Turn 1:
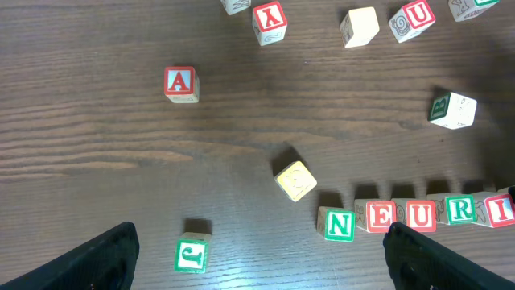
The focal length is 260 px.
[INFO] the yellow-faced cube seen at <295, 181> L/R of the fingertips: right
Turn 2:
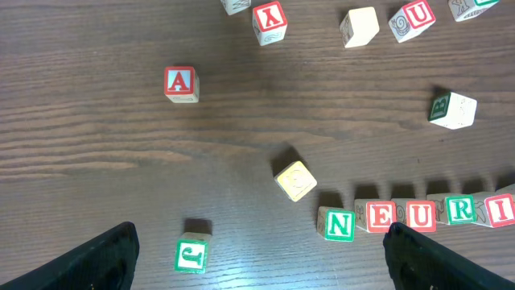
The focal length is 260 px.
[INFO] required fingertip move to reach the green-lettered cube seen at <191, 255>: left: 6.4cm / down: 13.1cm / forward: 10.5cm
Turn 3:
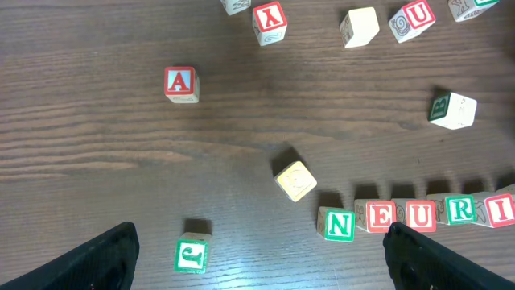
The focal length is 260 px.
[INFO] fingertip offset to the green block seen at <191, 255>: left: 6.4cm / down: 13.1cm / forward: 10.6cm
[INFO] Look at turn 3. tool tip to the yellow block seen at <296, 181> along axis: 14.8cm
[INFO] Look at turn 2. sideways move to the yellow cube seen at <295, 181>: right: 3.6cm
